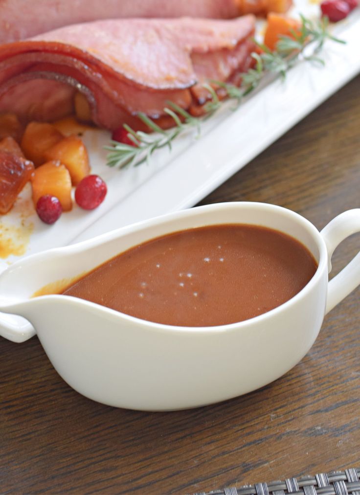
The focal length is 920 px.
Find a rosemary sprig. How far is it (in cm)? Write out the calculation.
Pixel: (232, 92)
Endpoints: (107, 164), (327, 27)
Size in pixels = √((327 - 107)² + (164 - 27)²) = 259 px
True size ≈ 14.5 cm
Distance = focal length × true size / size in pixels = 920 × 14.5 / 259 = 51.5 cm
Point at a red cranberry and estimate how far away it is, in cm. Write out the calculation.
Pixel: (90, 192)
Endpoints: (81, 207), (99, 177)
Size in pixels = √((99 - 81)² + (207 - 177)²) = 35 px
True size ≈ 1.7 cm
Distance = focal length × true size / size in pixels = 920 × 1.7 / 35 = 44.7 cm
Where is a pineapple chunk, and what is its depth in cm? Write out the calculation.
Pixel: (52, 183)
Endpoints: (38, 167), (72, 207)
Size in pixels = √((72 - 38)² + (207 - 167)²) = 52 px
True size ≈ 2.6 cm
Distance = focal length × true size / size in pixels = 920 × 2.6 / 52 = 46.0 cm
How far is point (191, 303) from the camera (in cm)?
34.2
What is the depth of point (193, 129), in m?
0.503
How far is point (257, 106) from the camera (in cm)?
50.6
